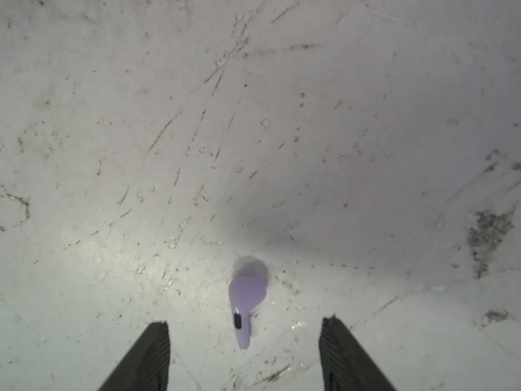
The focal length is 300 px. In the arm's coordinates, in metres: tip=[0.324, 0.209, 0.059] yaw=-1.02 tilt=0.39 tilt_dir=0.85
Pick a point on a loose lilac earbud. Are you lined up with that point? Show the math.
Loose lilac earbud: pixel (246, 294)
Where the gripper would land: (248, 278)
Error right in the picture: about 0.000 m
Error up in the picture: about -0.006 m
Picture right, in the arm's axes = (cos(yaw), sin(yaw)) = (cos(-1.02), sin(-1.02)) = (0.523, -0.852)
Picture up, in the arm's axes = (-sin(yaw), cos(yaw)) = (0.852, 0.523)
Move = error right * picture right + error up * picture up = 0.000 * (0.523, -0.852) + (-0.006) * (0.852, 0.523) = (-0.005, -0.003) m
New position = tip + move = (0.324, 0.209) + (-0.005, -0.003) = (0.319, 0.206) m
Distance to move = sqrt((-0.005)^2 + (-0.003)^2) = 0.006 m
Lined up (within 0.02 m)? 0.006 < 0.02, so yes
